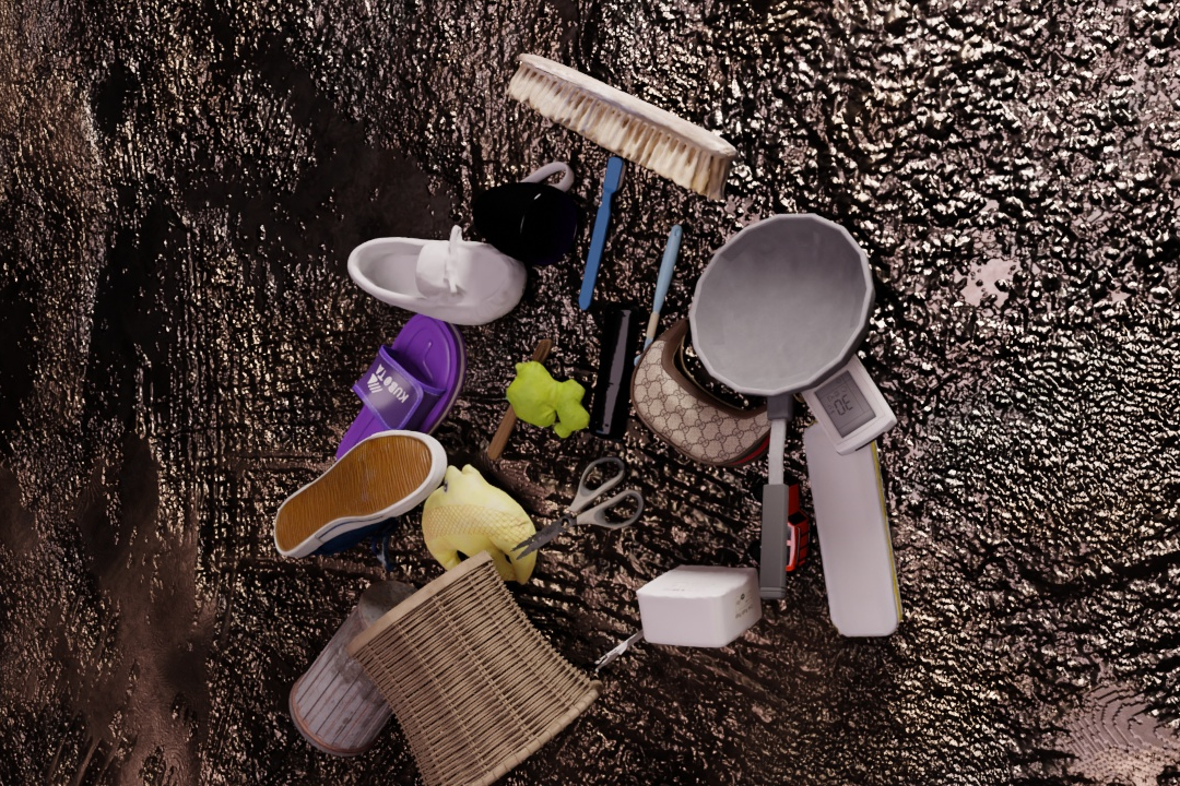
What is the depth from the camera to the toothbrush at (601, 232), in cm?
107.9
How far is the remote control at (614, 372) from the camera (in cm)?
108.3
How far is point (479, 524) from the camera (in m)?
1.16
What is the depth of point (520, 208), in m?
1.05
